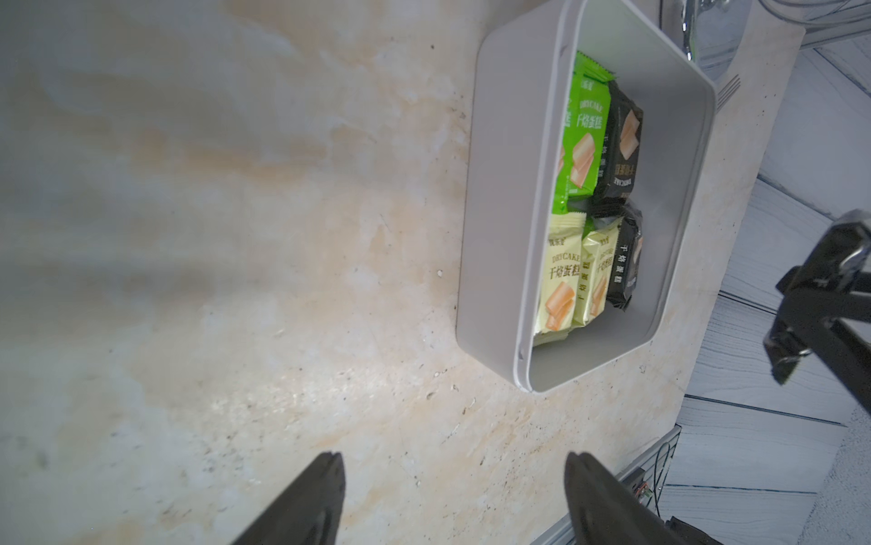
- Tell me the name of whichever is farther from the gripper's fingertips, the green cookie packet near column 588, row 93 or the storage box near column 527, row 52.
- The green cookie packet.
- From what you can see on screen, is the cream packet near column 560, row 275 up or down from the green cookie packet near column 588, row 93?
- Down.
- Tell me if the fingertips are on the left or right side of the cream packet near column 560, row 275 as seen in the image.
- Left.
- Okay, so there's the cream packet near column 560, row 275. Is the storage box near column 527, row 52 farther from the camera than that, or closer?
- Closer.
